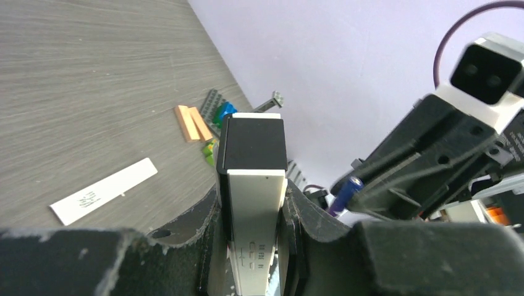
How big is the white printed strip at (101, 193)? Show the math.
Physical size ≈ 14.8 cm
Edges: (57, 215), (154, 167)
Size in pixels = √((154 − 57)² + (215 − 167)²) = 108 px
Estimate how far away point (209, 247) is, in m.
0.069
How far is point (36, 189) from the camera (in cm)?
28.9
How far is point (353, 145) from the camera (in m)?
0.791
